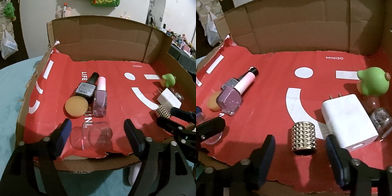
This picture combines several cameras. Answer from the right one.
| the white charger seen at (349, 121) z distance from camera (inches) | 5 |
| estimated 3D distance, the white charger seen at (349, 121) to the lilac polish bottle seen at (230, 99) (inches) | 6 |
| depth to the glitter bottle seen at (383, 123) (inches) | 4 |
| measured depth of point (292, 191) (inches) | 3 |
